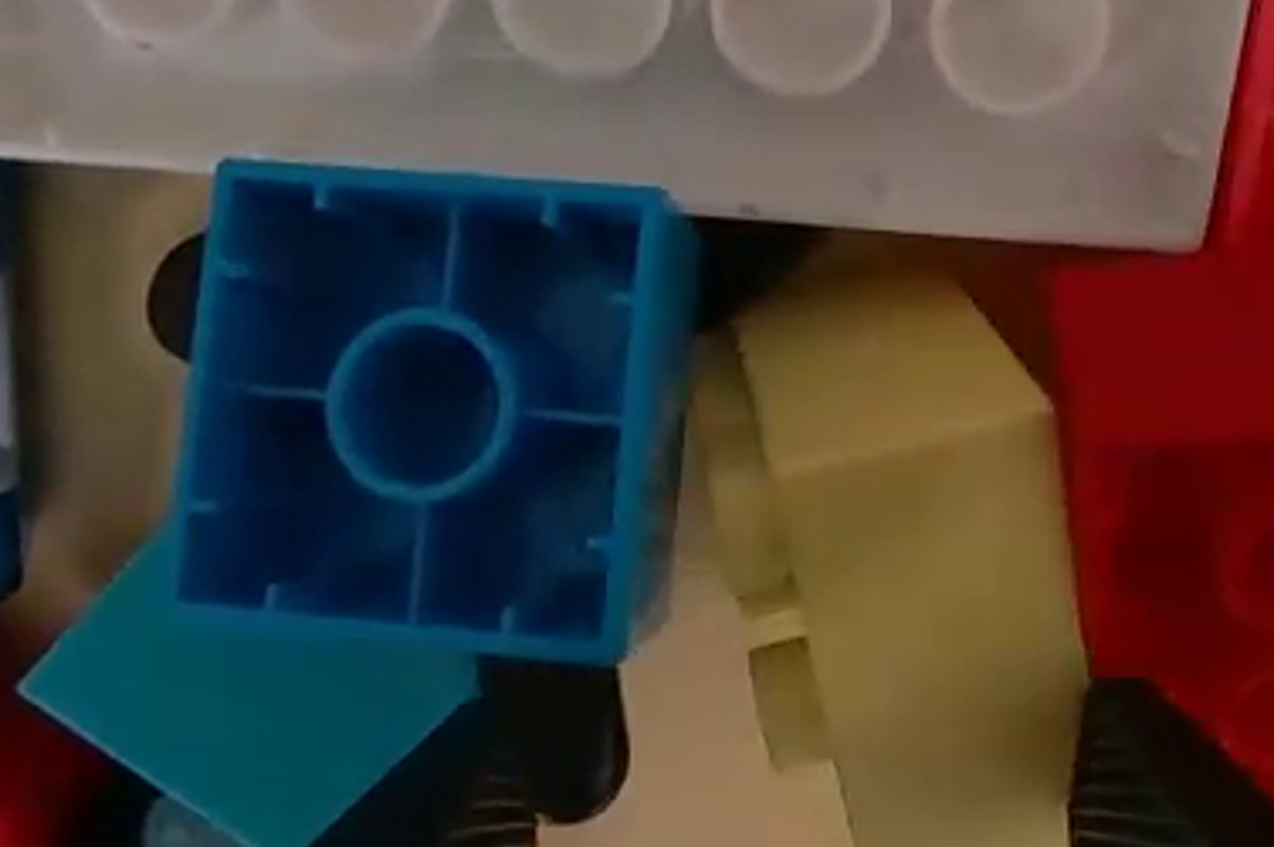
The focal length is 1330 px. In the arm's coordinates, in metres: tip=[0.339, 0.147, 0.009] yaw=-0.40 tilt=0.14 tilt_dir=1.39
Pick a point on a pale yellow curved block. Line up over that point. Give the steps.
Pale yellow curved block: at (940, 614)
Going straight down, the gripper lands at: (804, 763)
Gap right in the picture ≈ 0.009 m
Gap up in the picture ≈ 0.014 m
Picture right, in the arm's axes = (cos(yaw), sin(yaw)) = (cos(-0.40), sin(-0.40)) = (0.921, -0.389)
Picture up, in the arm's axes = (-sin(yaw), cos(yaw)) = (0.389, 0.921)
Move = gap right × picture right + gap up × picture up = 0.009 × (0.921, -0.389) + 0.014 × (0.389, 0.921) = (0.014, 0.009) m
New position = tip + move = (0.339, 0.147) + (0.014, 0.009) = (0.353, 0.156) m
Distance to move = √(0.014² + 0.009²) = 0.017 m
Already lined up (within 0.02 m)? 0.017 < 0.02, so yes
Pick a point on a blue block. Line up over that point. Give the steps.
Blue block: at (425, 411)
Going straight down, the gripper lands at: (804, 763)
Gap right in the picture ≈ -0.026 m
Gap up in the picture ≈ 0.026 m
Picture right, in the arm's axes = (cos(yaw), sin(yaw)) = (cos(-0.40), sin(-0.40)) = (0.921, -0.389)
Picture up, in the arm's axes = (-sin(yaw), cos(yaw)) = (0.389, 0.921)
Move = gap right × picture right + gap up × picture up = -0.026 × (0.921, -0.389) + 0.026 × (0.389, 0.921) = (-0.014, 0.034) m
New position = tip + move = (0.339, 0.147) + (-0.014, 0.034) = (0.325, 0.181) m
Distance to move = √((-0.014)² + 0.034²) = 0.037 m
Already lined up (within 0.02 m)? 0.037 ≥ 0.02, so no
